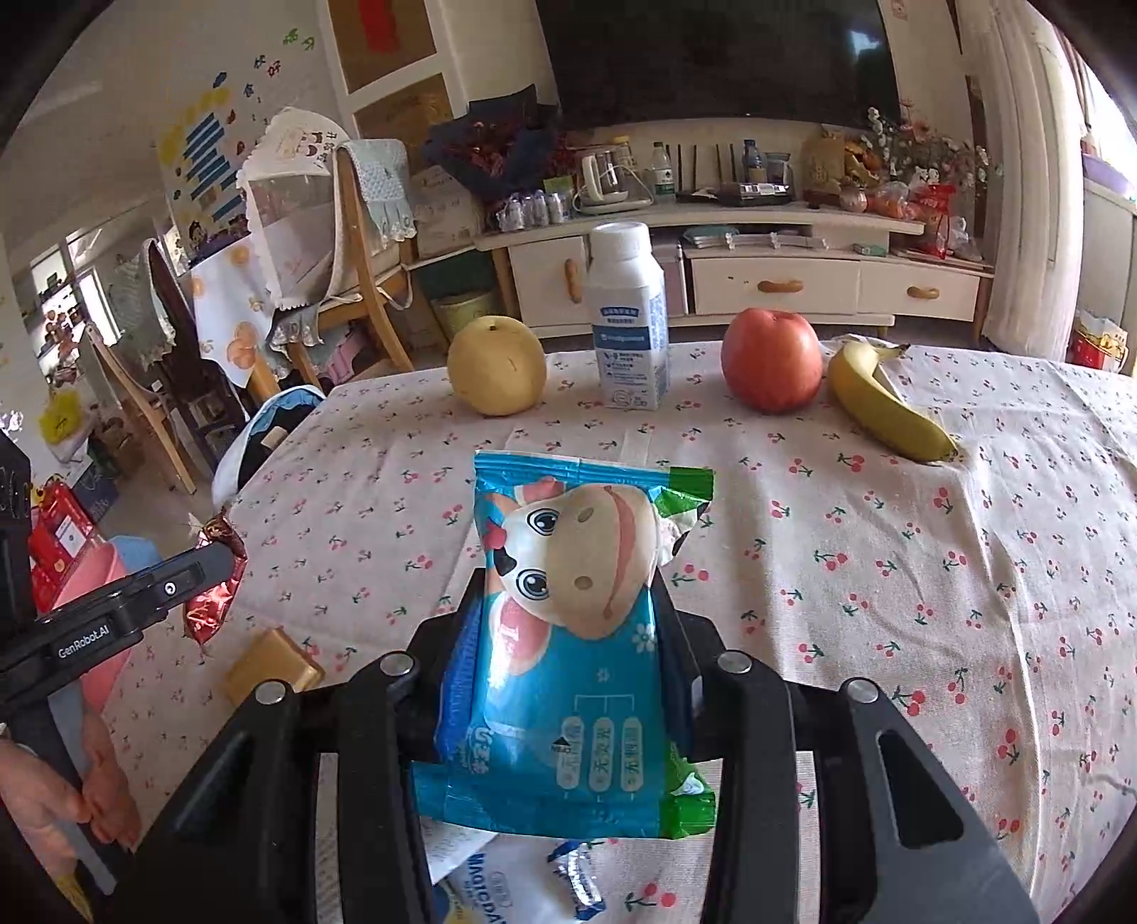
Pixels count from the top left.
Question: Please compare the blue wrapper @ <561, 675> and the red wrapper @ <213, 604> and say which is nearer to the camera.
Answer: blue wrapper

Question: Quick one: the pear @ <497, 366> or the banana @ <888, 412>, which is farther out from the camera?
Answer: pear

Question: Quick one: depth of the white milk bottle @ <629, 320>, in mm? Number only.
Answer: 279

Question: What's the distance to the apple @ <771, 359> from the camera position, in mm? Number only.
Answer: 265

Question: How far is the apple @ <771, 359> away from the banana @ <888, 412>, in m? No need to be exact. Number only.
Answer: 0.09

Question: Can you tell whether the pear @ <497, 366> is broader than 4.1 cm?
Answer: Yes

